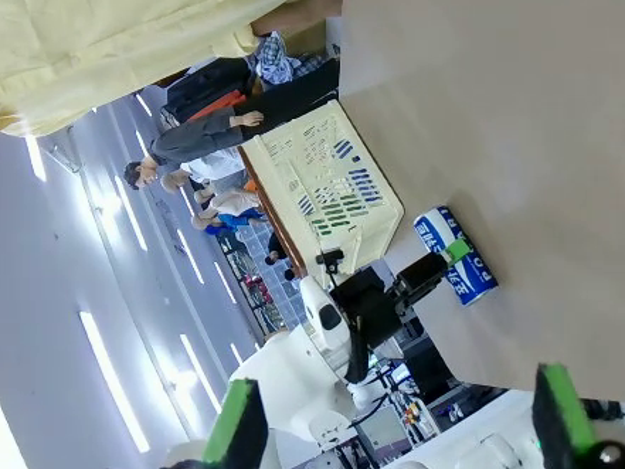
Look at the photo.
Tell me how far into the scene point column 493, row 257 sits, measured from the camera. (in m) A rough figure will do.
roughly 0.61 m
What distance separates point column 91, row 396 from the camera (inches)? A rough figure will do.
roughly 127 in
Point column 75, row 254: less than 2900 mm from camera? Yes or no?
no
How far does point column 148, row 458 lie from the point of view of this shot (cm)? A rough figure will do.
roughly 356 cm
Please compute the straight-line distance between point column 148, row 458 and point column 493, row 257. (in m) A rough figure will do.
roughly 3.73 m
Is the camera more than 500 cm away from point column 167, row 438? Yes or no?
no
